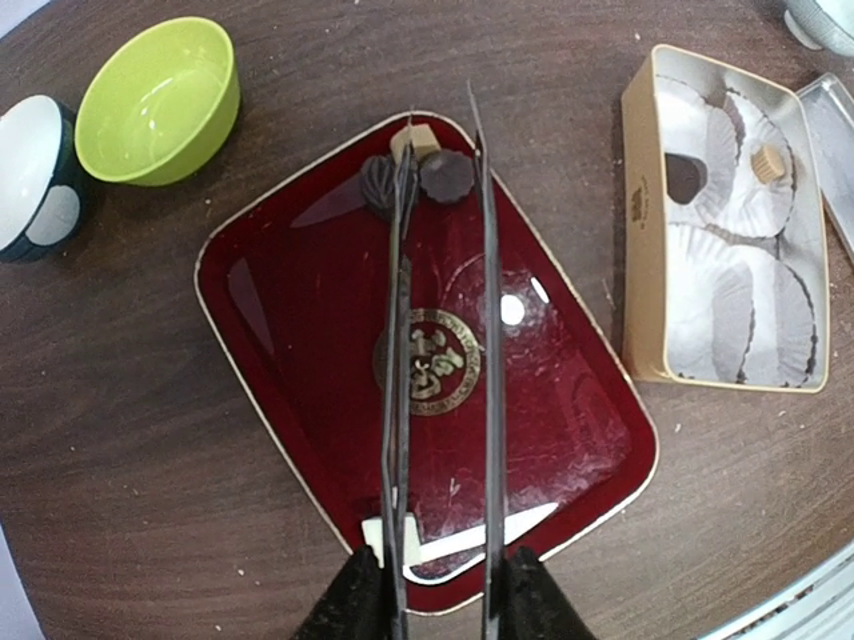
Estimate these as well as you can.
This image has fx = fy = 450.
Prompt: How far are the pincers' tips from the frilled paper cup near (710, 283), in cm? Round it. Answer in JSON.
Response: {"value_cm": 22}

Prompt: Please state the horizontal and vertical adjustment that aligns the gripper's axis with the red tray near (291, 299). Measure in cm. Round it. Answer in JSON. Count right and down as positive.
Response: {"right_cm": -8, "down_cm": -1}

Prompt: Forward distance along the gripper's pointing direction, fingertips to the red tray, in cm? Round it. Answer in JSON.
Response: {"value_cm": 16}

